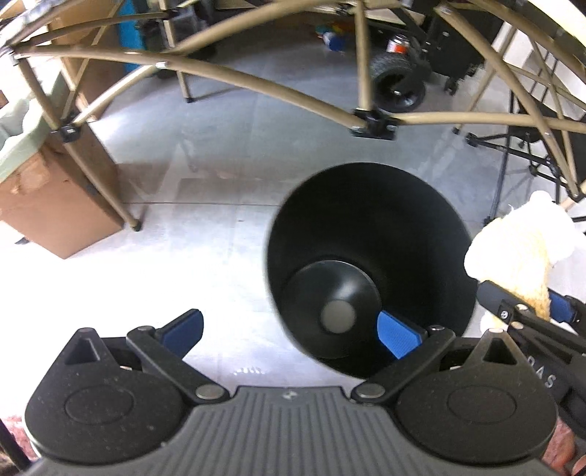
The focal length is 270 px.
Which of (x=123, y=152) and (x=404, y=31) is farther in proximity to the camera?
(x=123, y=152)

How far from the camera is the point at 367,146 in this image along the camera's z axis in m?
0.640

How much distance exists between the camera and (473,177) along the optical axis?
0.630 m

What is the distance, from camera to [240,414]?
0.051 metres

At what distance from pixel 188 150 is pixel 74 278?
1.373 ft

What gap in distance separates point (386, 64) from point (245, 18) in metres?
0.585

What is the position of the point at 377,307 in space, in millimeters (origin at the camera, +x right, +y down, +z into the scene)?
(147, 108, 444)

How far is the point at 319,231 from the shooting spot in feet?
1.172

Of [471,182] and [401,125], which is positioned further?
[471,182]

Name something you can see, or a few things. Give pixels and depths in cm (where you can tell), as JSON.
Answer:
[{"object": "cardboard box", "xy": [55, 197]}, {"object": "black wheel", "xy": [397, 87], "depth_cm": 60.8}, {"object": "black bin", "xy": [366, 219], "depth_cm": 34.9}, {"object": "floor", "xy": [205, 204], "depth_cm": 55.9}]

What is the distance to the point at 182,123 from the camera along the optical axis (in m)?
0.655

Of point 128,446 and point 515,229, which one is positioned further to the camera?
point 515,229

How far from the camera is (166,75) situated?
735 millimetres

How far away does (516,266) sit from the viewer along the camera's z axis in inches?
4.99

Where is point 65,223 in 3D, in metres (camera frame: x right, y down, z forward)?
(-0.455, -0.041, 0.410)

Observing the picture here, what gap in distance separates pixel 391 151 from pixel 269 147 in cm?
30.9

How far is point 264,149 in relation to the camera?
622mm

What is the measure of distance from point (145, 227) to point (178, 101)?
16.73 inches
